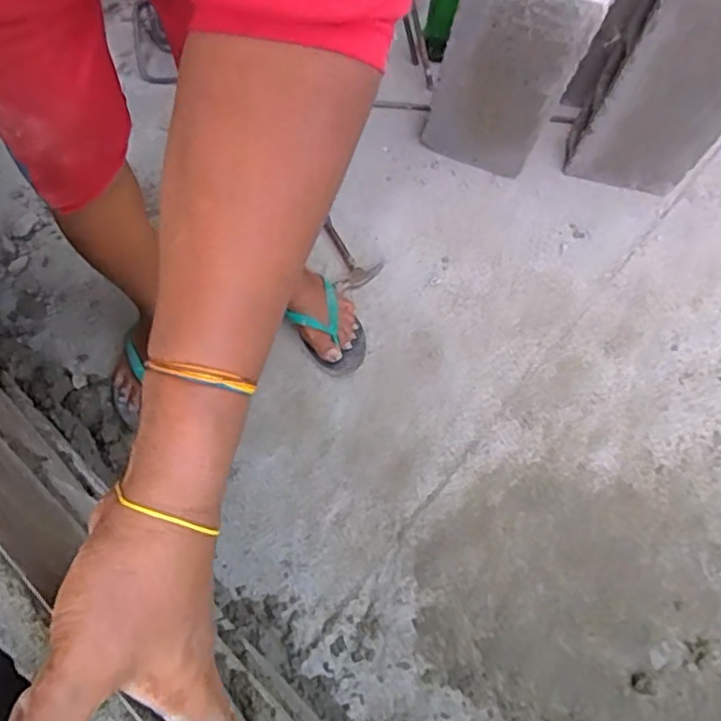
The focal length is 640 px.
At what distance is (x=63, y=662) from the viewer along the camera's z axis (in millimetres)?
236

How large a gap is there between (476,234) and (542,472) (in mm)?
444

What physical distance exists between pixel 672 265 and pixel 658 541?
19.40 inches

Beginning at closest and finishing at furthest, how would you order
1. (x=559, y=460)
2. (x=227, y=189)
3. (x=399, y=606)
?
(x=227, y=189), (x=399, y=606), (x=559, y=460)

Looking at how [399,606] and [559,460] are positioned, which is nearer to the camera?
[399,606]

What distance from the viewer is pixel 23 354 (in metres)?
0.957

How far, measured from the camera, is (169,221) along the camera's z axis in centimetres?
27.6

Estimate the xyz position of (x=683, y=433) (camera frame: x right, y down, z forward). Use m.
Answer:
(0.517, 0.114, 1.103)

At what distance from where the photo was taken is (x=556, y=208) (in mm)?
1241

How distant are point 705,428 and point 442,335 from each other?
17.39 inches

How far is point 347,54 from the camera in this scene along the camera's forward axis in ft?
0.839

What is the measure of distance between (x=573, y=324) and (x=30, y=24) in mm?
949

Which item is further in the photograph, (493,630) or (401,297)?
(401,297)

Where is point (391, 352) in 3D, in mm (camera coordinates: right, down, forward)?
(49, -15, 1095)

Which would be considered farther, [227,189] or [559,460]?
[559,460]

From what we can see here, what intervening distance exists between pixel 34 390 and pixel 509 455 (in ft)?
2.454

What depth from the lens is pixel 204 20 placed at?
26.4 centimetres

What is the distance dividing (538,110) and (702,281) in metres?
0.437

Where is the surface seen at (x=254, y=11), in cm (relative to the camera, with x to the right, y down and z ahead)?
(-4.3, -14.1, 24.7)

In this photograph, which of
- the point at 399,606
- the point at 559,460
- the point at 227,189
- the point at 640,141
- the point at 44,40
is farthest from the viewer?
the point at 640,141

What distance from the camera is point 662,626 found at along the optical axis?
98.9 cm

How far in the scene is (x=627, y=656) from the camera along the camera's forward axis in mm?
967

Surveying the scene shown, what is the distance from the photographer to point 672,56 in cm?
99.9
